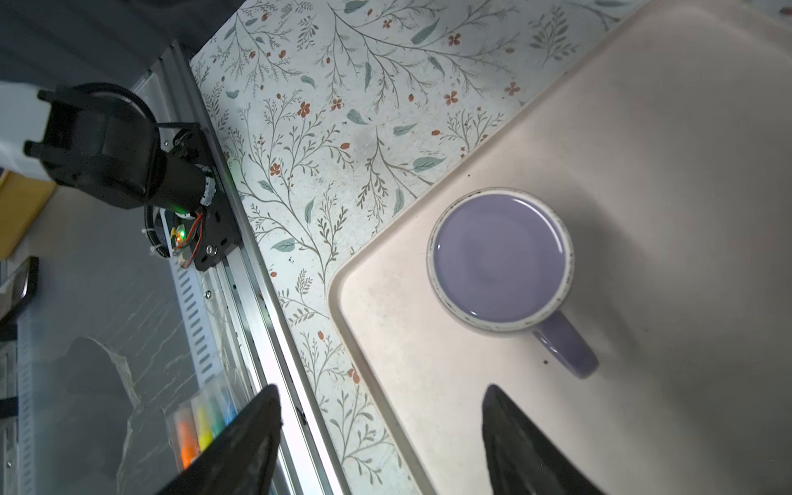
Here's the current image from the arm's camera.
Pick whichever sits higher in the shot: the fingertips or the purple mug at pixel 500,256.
the purple mug at pixel 500,256
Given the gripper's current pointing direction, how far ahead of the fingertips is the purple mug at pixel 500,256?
2.3 in
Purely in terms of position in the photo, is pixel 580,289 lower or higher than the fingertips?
higher
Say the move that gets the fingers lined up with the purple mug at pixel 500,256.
2.2 in right, then 0.8 in up
